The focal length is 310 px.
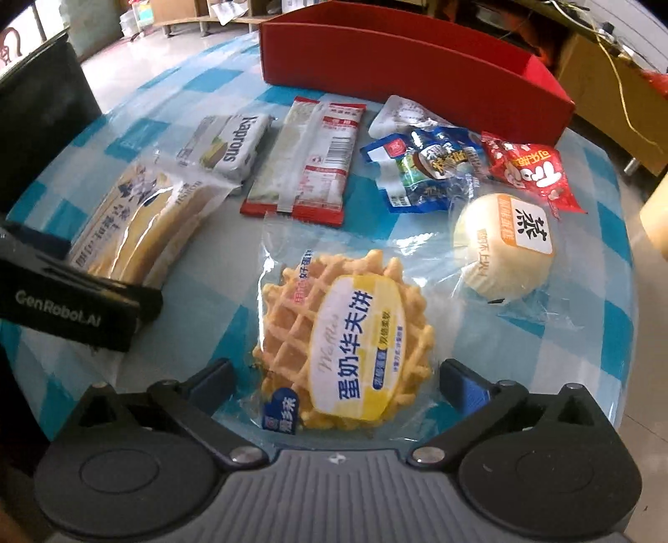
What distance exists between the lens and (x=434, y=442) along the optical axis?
6.0cm

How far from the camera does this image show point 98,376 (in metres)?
0.13

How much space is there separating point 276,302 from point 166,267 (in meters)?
0.08

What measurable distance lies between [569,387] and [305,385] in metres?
0.09

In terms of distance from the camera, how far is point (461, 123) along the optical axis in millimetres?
228

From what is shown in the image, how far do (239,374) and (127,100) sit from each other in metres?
0.36

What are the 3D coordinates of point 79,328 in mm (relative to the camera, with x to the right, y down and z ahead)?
(-113, 17, 102)

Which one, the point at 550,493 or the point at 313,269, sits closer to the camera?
the point at 550,493

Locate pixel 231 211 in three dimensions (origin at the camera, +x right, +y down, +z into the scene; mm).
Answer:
(-65, -49, 182)

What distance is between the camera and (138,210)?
0.512 ft

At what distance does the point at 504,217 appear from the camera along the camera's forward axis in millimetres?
136

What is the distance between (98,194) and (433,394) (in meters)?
0.28

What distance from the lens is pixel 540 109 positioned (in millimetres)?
183

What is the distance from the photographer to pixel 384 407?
101 millimetres

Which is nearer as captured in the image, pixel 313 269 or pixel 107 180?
pixel 313 269

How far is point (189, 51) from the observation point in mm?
960

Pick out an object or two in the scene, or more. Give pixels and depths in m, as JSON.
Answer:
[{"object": "waffle packet", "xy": [347, 329], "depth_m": 0.112}]

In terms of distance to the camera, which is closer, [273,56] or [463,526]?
[463,526]
